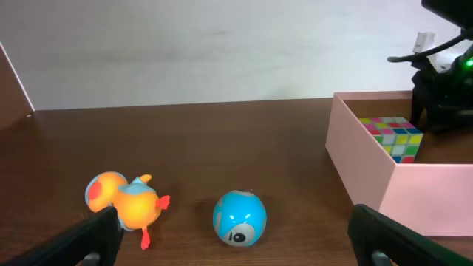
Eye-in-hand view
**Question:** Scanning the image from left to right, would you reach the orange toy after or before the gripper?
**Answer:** Before.

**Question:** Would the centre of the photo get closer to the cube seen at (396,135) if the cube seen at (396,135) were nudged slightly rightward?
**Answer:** No.

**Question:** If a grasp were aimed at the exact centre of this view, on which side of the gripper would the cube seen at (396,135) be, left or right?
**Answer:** Right.

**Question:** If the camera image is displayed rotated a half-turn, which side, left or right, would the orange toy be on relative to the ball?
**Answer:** Right.

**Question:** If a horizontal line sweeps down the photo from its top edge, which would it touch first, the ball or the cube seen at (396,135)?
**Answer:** The cube.

